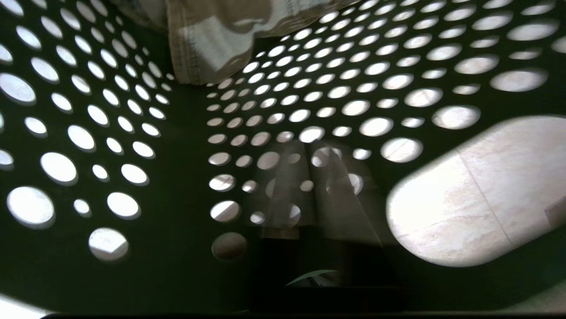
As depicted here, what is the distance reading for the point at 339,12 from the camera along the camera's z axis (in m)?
0.281
